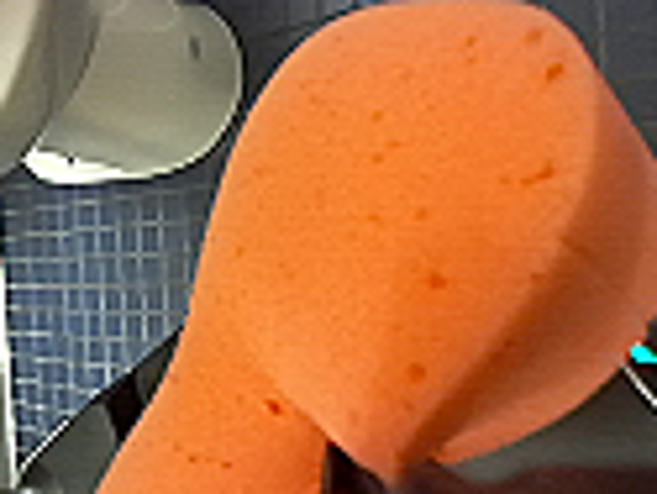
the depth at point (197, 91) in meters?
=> 0.627 m
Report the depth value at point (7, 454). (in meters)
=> 0.911 m
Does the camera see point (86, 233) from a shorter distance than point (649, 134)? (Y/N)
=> N
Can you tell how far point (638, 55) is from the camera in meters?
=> 0.506 m
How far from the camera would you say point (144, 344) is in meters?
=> 0.780 m
